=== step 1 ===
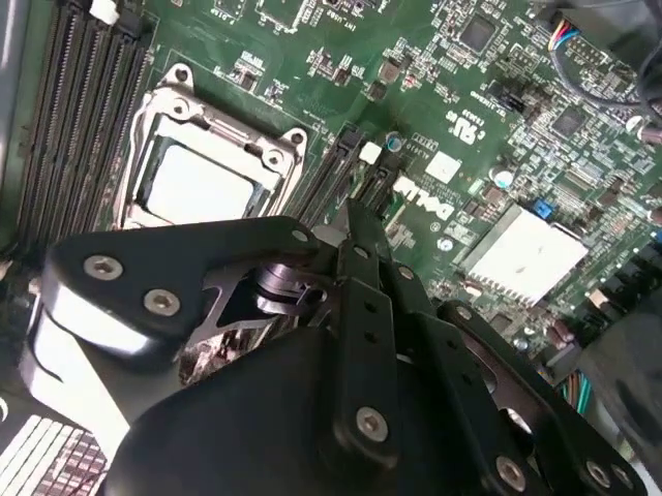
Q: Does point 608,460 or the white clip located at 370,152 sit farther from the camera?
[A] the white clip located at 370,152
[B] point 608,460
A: [A] the white clip located at 370,152
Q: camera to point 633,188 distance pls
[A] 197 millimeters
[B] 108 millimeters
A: [A] 197 millimeters
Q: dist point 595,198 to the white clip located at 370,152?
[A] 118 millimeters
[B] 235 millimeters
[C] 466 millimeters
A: [A] 118 millimeters
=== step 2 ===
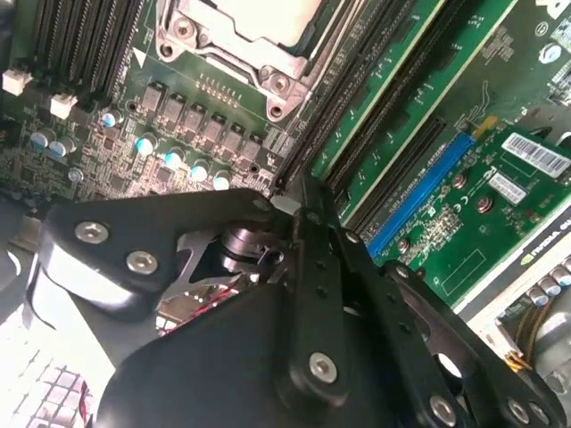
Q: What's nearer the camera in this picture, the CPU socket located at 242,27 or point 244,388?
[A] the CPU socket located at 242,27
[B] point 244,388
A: [B] point 244,388
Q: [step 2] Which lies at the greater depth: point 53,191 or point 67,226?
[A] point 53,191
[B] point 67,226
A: [A] point 53,191
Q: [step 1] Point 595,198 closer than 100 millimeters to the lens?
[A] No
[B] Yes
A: [A] No
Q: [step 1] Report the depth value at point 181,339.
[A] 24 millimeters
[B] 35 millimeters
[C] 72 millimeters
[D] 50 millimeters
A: [C] 72 millimeters
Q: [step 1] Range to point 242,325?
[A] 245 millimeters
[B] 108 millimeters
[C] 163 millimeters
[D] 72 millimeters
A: [B] 108 millimeters
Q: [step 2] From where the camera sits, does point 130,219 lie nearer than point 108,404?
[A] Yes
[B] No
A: [B] No
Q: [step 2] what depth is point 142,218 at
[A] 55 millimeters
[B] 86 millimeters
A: [B] 86 millimeters
